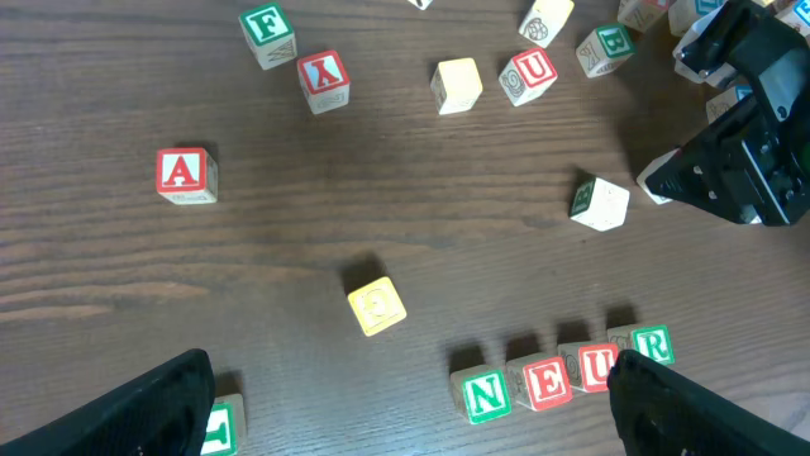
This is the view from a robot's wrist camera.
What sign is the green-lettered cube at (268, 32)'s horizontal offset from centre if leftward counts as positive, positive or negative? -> Positive.
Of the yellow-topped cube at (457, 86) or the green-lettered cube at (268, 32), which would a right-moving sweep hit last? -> The yellow-topped cube.
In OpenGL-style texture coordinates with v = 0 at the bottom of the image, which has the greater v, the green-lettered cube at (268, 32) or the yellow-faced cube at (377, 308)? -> The green-lettered cube.
